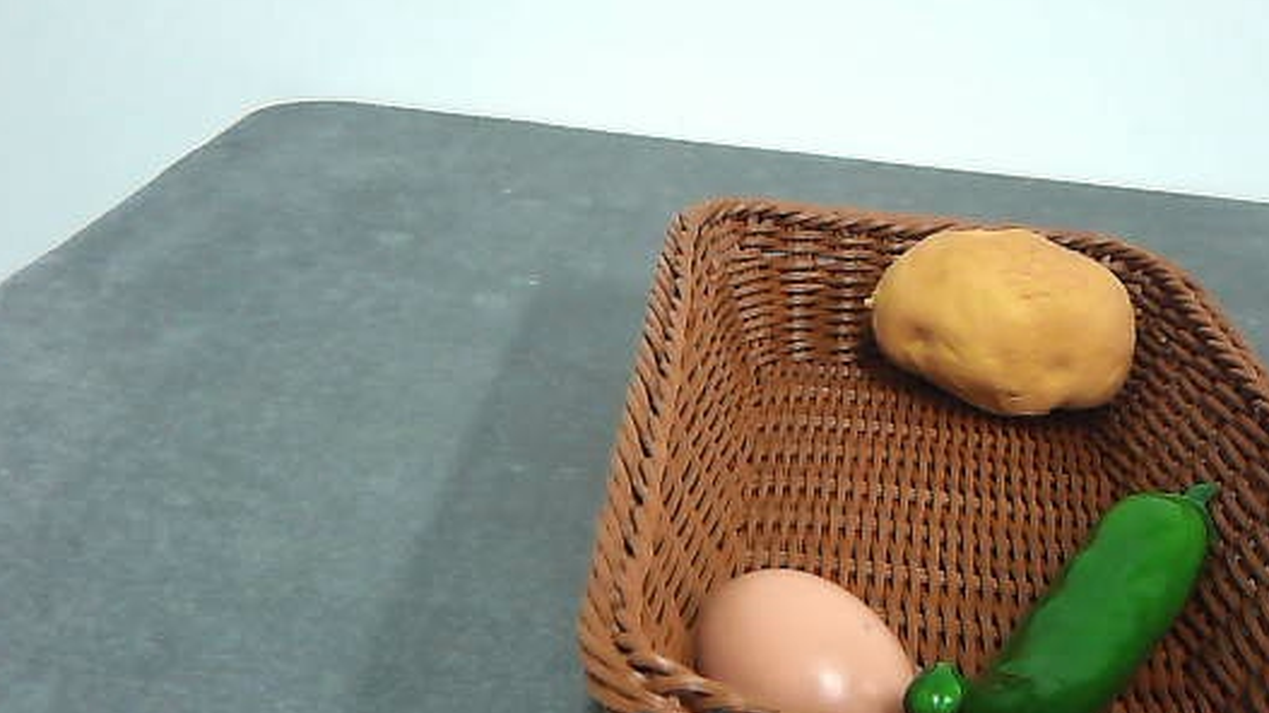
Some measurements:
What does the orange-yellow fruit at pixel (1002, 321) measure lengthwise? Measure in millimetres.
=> Somewhere around 91 mm.
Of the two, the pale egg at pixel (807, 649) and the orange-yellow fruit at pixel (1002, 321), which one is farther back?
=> The orange-yellow fruit is deeper.
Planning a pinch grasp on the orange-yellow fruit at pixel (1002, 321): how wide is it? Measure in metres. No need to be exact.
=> Just about 0.06 m.
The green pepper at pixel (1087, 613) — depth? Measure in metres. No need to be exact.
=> Its depth is about 0.27 m.
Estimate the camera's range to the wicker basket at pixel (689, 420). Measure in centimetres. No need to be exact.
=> It's about 31 cm away.
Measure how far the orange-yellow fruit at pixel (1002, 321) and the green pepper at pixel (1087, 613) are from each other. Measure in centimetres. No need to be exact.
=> Roughly 13 cm.
